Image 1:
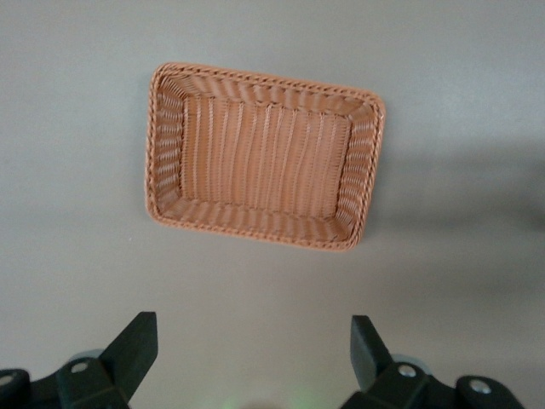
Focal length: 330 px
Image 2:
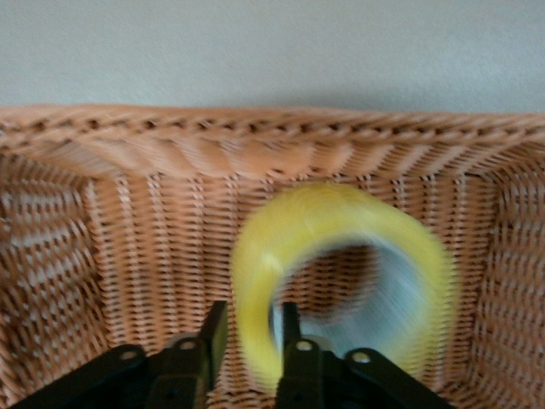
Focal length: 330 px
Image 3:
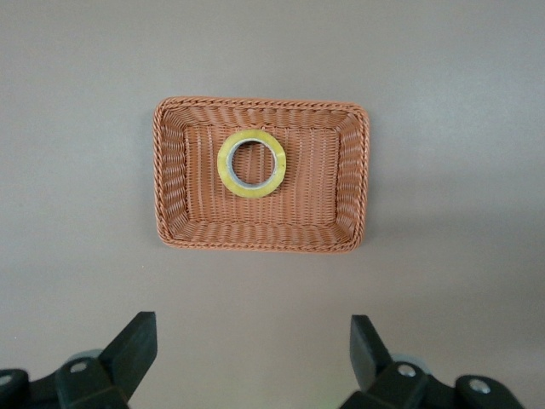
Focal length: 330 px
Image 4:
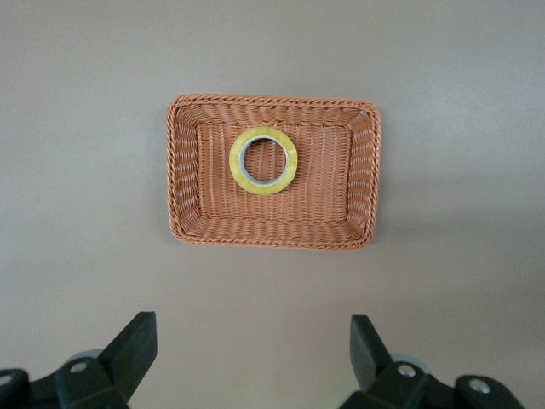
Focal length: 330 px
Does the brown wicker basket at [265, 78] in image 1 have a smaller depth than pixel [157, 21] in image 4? yes
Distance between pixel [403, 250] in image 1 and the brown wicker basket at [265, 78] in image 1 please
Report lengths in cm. 37.2 centimetres
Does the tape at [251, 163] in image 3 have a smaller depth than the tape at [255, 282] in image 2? no
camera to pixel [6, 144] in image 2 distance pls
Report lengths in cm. 14.6 centimetres
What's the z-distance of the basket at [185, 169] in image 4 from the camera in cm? 57.1 centimetres
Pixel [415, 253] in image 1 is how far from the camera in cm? 58.2 centimetres
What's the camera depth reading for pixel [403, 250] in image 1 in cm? 58.2 centimetres
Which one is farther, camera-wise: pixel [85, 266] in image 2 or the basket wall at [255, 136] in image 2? pixel [85, 266] in image 2
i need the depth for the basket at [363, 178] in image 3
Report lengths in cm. 53.5 centimetres
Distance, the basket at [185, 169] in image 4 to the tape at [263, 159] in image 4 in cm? 13.8 centimetres
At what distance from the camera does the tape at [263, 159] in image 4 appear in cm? 59.1 centimetres
